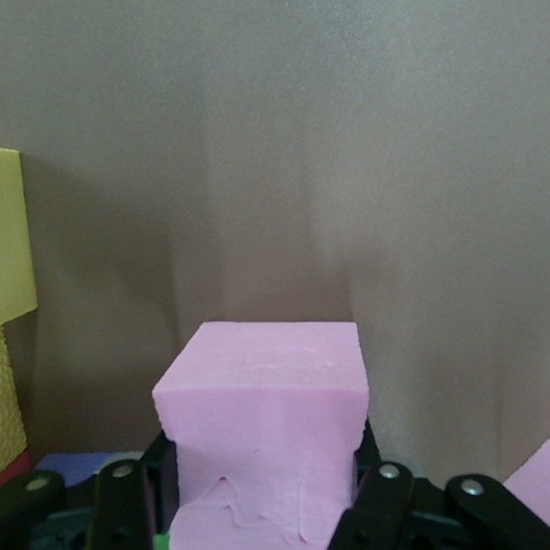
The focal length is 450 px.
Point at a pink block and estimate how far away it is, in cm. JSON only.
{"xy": [262, 403], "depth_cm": 12.2}
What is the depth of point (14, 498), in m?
0.101
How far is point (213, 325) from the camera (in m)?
0.172
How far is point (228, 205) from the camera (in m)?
0.171
